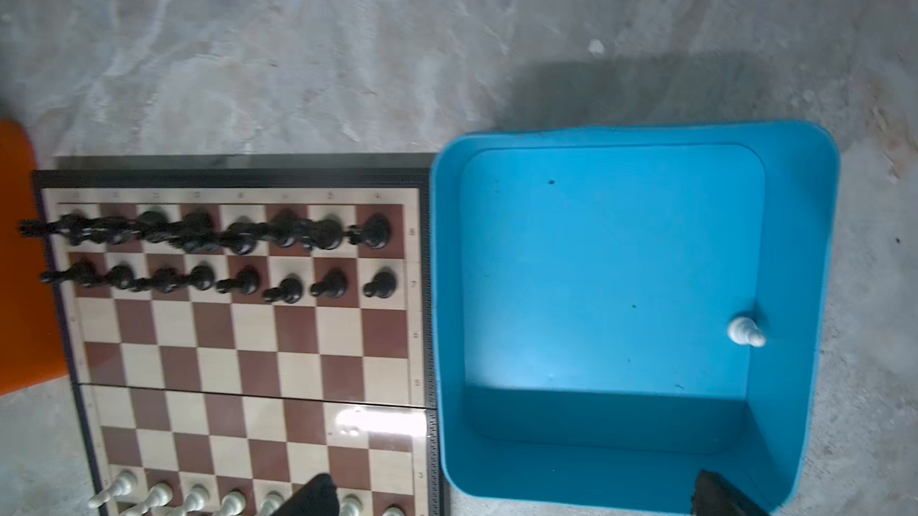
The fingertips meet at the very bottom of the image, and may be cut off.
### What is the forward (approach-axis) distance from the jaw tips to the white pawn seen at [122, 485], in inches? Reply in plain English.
The forward offset of the white pawn seen at [122, 485] from the gripper's fingertips along the gripper's pointing direction is 4.8 in.

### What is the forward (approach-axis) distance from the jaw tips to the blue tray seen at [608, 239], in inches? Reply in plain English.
The forward offset of the blue tray seen at [608, 239] from the gripper's fingertips along the gripper's pointing direction is 6.0 in.

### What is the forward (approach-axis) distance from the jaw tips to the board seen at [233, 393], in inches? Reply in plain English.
The forward offset of the board seen at [233, 393] from the gripper's fingertips along the gripper's pointing direction is 5.5 in.

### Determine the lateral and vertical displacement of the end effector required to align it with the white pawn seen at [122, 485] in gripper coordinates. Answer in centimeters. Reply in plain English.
The in-plane displacement from the gripper axis to the white pawn seen at [122, 485] amounts to 29.4 cm left and 16.0 cm down.

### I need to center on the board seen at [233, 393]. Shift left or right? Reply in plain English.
To bring the tool in line with the board seen at [233, 393], nudge it left.

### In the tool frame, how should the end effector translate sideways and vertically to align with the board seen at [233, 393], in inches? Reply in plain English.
The alignment correction needed for the board seen at [233, 393] in the tool frame is 7.8 in left and 3.6 in down.

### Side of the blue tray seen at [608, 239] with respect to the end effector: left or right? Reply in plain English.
Compared with the jaws, the blue tray seen at [608, 239] is off to the right.

